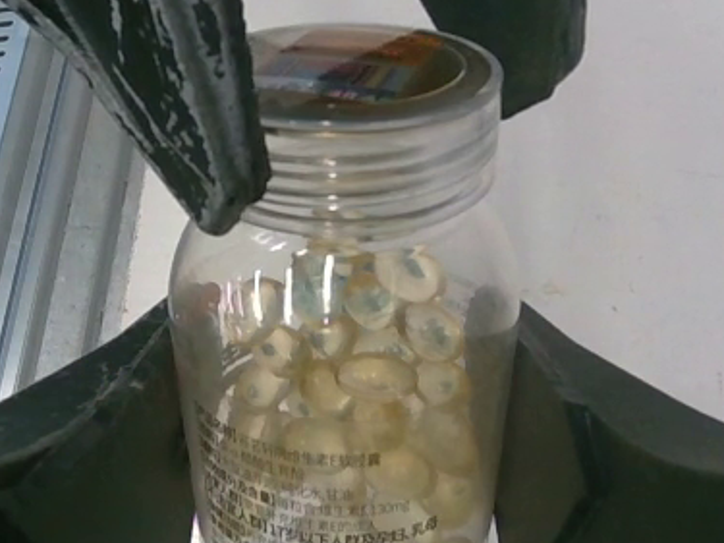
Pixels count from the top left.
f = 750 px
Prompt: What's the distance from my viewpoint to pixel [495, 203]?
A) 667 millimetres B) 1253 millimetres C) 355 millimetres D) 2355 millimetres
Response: C

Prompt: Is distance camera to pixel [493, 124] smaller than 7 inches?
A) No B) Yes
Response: B

